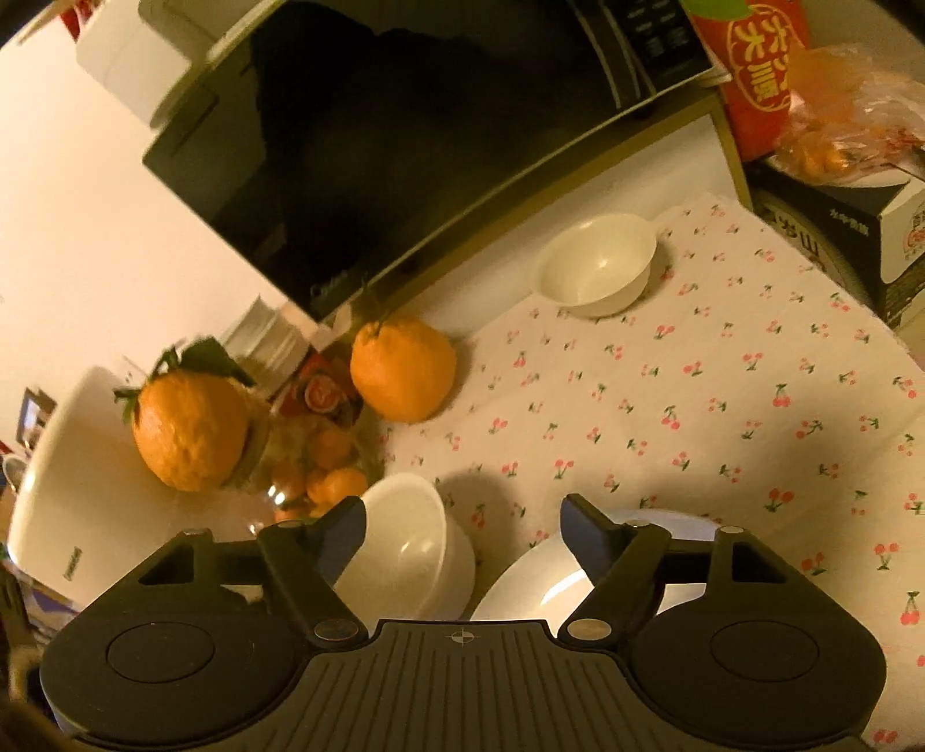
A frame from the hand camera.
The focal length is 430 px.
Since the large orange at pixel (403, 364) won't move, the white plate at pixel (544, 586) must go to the left in the image to meet it.
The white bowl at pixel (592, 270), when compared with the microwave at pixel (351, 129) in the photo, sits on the right.
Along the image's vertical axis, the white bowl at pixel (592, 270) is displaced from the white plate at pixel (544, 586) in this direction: up.
